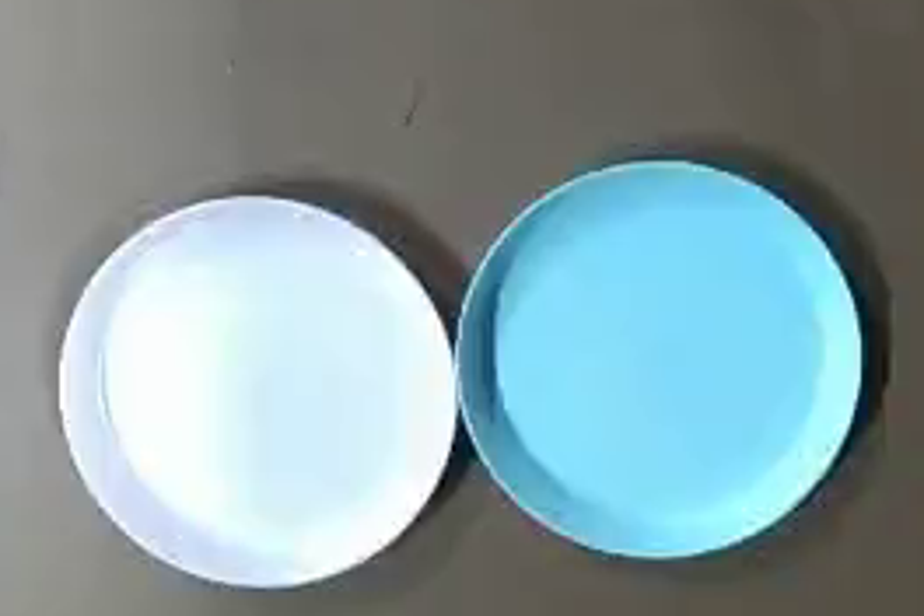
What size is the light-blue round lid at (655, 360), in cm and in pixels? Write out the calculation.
Real span ≈ 18.4 cm
Edges: (460, 360), (862, 360)
Apparent span = 862 - 460 = 402 px
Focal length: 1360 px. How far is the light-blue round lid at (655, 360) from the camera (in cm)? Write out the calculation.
Distance from the camera = focal length × real span / apparent span = 1360 × 18.4 / 402 = 62.2 cm
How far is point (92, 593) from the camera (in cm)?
65.6
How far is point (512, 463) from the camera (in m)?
0.633
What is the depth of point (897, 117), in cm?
61.5
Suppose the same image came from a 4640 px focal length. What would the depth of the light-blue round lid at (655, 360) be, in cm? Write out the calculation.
Distance from the camera = focal length × real span / apparent span = 4640 × 18.4 / 402 = 212.4 cm
